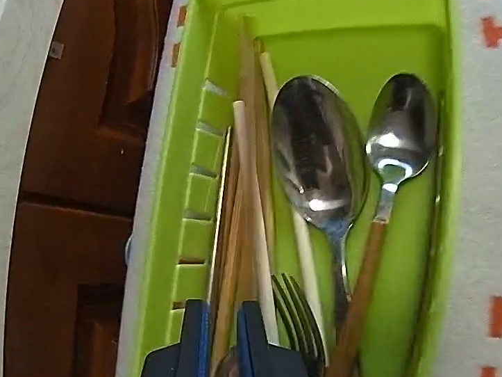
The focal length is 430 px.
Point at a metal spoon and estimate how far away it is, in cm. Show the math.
Position in the image: (317, 158)
Edges: (296, 212), (366, 186)
Span in pixels = √((366 - 296)² + (212 - 186)²) = 75 px
True span ≈ 3.1 cm
Depth = focal length · true span / span in pixels = 430 · 3.1 / 75 = 17.8 cm
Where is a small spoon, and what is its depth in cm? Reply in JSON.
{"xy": [402, 121], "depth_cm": 15.5}
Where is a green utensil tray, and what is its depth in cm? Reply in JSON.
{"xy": [367, 17], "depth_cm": 17.4}
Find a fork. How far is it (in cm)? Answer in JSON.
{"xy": [294, 309], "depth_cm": 17.4}
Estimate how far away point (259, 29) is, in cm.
20.4
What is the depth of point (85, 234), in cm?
28.4
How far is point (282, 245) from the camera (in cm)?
19.0
